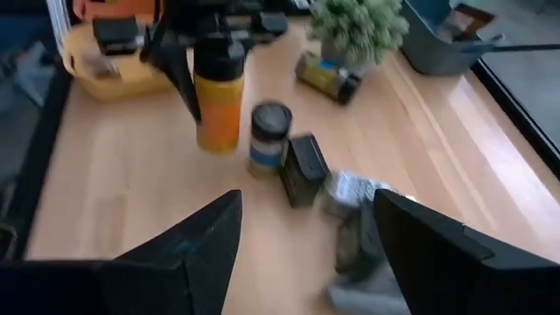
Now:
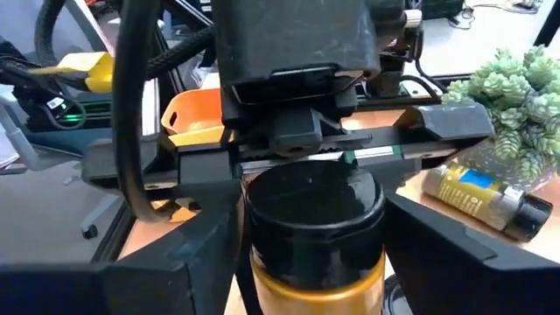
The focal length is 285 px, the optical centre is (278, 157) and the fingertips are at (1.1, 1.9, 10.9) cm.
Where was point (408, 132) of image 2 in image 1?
[254, 26]
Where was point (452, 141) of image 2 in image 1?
[273, 32]
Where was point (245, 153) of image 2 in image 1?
[181, 32]
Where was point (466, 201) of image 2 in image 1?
[319, 80]
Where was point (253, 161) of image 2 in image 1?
[186, 36]
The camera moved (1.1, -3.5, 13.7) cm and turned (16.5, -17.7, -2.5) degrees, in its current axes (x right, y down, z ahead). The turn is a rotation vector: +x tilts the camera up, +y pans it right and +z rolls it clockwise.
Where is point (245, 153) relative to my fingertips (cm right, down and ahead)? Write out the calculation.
In image 1: (181, 32)
Lens distortion: too large to triangulate
Depth ~ 12.8 cm
Right of the camera = (x - centre x) * depth / focal length = (245 - 278) * 12.8 / 285 = -1.5 cm
Down from the camera = (y - centre y) * depth / focal length = (153 - 157) * 12.8 / 285 = -0.2 cm
Offset = (right, down, depth) - fingertips = (-1.5, -0.2, 12.8) - (1.1, 1.9, 10.9) = (-2.6, -2.1, 1.9) cm
If I closed now, would that point be between the fingertips? no
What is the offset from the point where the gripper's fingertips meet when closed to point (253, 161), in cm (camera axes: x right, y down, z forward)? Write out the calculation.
In image 1: (186, 36)
Lens distortion: small, but there's too little parallax to triangulate reliably
Depth ~ 13.4 cm
Right of the camera = (x - centre x) * depth / focal length = (253 - 278) * 13.4 / 285 = -1.2 cm
Down from the camera = (y - centre y) * depth / focal length = (161 - 157) * 13.4 / 285 = 0.2 cm
Offset = (right, down, depth) - fingertips = (-1.2, 0.2, 13.4) - (1.1, 1.9, 10.9) = (-2.3, -1.7, 2.5) cm
If I closed now, would that point be between the fingertips? no
